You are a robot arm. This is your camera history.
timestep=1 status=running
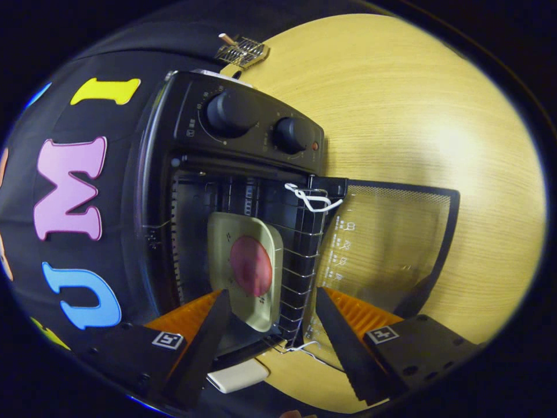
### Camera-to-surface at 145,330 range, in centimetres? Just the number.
5.8

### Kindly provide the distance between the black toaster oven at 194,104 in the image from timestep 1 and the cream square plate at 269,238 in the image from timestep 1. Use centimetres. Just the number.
14.3

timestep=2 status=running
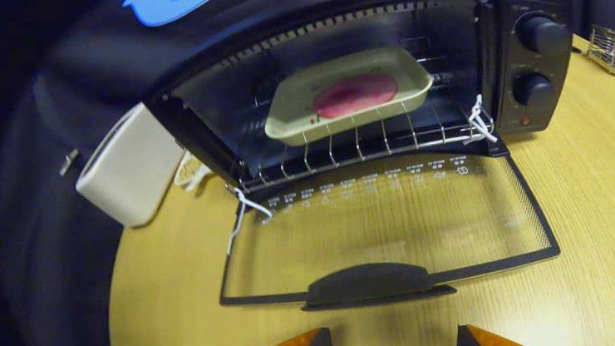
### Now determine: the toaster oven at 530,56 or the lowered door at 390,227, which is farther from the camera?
lowered door

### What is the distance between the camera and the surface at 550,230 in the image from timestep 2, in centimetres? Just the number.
14.8

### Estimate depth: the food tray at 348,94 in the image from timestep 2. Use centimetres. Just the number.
23.7

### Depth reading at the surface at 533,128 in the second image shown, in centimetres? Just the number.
19.6

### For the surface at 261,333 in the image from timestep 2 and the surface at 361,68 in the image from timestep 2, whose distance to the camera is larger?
surface at 361,68 in the image from timestep 2

